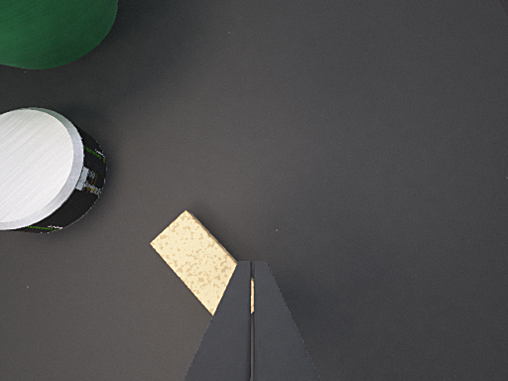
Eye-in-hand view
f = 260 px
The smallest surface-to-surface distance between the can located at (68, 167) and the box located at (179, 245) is 6 cm.
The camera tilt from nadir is 14 deg.
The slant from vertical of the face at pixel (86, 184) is 0 deg.
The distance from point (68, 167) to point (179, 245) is 9 cm.
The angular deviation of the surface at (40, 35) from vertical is 29 deg.
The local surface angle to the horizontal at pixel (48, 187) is 0 deg.
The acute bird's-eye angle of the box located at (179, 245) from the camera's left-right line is 45 deg.
